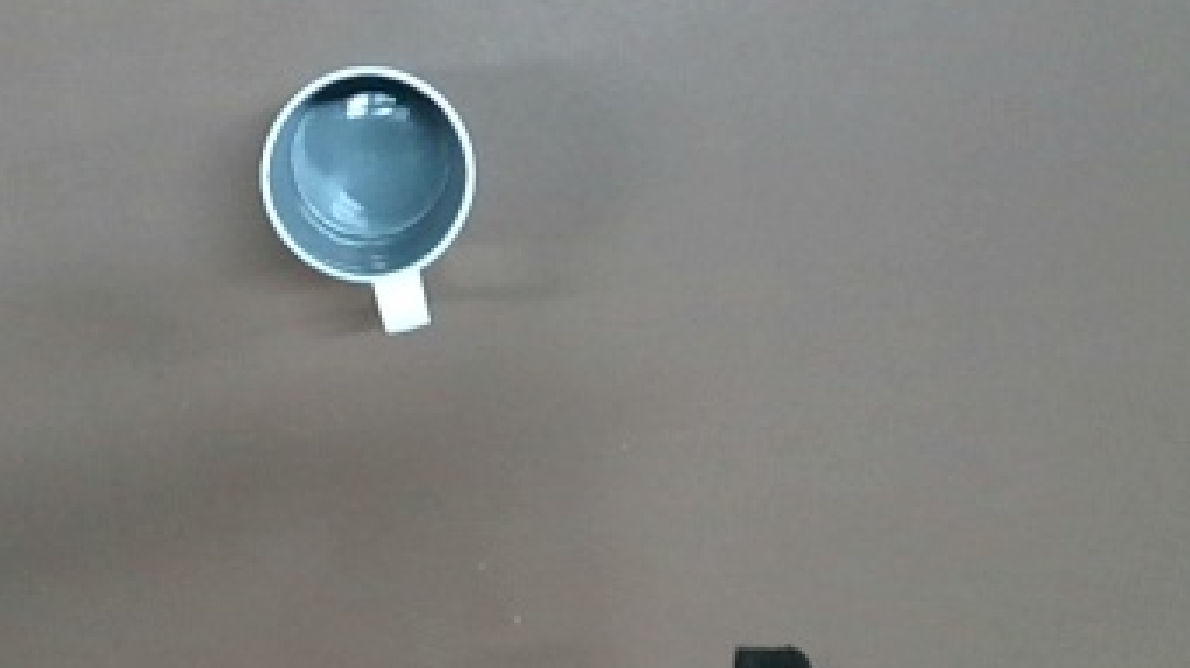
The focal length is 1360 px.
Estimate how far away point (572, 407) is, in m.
0.622
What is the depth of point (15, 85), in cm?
60.6
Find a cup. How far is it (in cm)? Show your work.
Position in the image: (365, 159)
Opposite edges: (311, 267), (445, 106)
Size in the image = sqrt((445 - 311)**2 + (267 - 106)**2) = 209 px
Actual size ~ 9.0 cm
Distance from the camera = focal length * actual size / size in the image = 1360 * 9.0 / 209 = 58.6 cm
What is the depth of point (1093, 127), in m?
0.615
